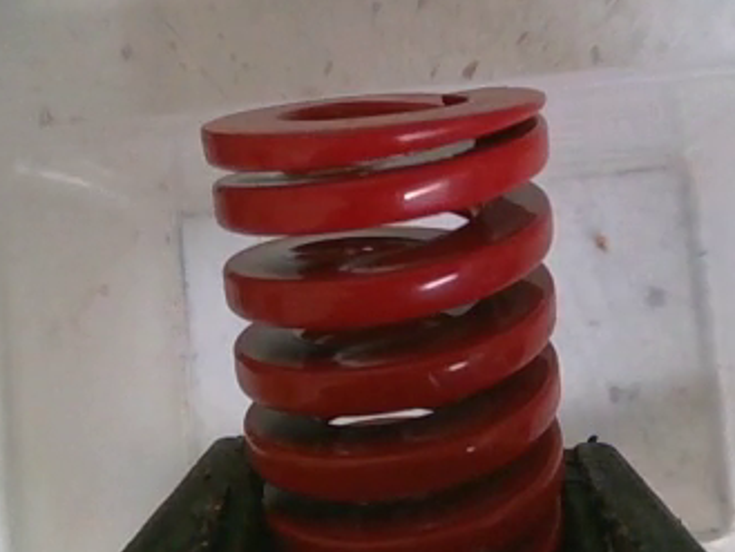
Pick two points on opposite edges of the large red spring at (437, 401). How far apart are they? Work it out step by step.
Physical size ≈ 3.1 cm
Edge pixels: (249, 414), (559, 393)
Size in pixels = √((559 - 249)² + (414 - 393)²) = 311 px
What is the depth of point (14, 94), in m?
0.21
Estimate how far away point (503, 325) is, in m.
0.08
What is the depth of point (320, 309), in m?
0.08
